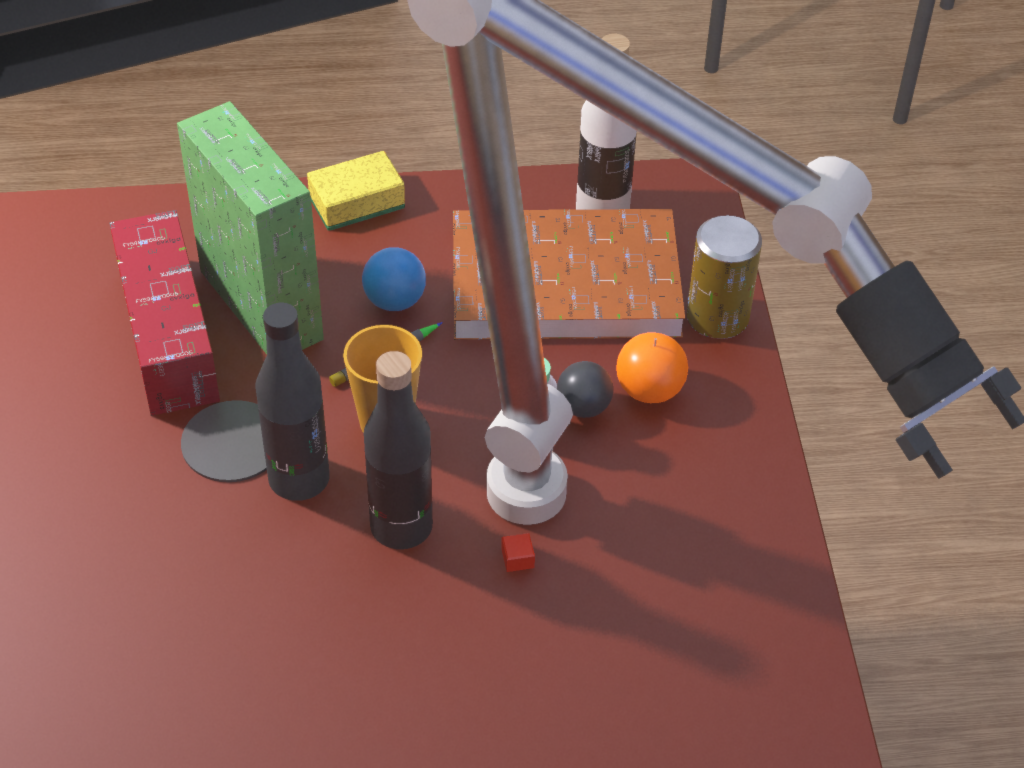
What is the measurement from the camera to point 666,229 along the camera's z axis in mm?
1988

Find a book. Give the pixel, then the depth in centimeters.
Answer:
(584, 274), 194.2 centimeters

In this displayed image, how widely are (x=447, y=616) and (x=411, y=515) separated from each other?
0.324 feet

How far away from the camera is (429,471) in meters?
1.687

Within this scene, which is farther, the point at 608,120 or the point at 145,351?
the point at 608,120

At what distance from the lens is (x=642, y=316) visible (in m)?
1.904

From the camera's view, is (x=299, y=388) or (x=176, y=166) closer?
(x=299, y=388)

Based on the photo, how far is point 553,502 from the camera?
1.749 meters

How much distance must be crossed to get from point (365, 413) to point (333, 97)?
6.090 feet

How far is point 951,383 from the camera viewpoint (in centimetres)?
141.6

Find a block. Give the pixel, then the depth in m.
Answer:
(518, 552), 1.716 m

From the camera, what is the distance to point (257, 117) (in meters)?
3.504

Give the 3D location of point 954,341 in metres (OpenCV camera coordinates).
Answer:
(0.343, -0.033, 1.430)

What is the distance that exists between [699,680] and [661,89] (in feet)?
1.824

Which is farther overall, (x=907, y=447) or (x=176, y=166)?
(x=176, y=166)

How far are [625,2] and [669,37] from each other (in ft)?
0.454

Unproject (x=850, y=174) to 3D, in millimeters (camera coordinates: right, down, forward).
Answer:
(266, -164, 1447)

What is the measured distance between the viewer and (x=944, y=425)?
3035 mm

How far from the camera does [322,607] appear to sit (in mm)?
1699
